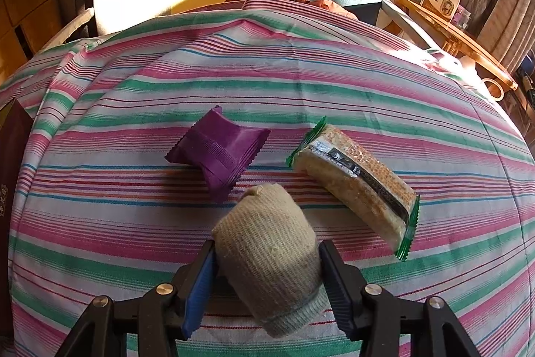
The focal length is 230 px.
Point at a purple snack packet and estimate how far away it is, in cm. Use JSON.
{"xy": [222, 147], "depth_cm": 13.4}
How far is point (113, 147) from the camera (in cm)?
16.2
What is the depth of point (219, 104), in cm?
19.5
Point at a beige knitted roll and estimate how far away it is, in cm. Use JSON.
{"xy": [265, 240], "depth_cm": 10.5}
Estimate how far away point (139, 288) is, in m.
0.118
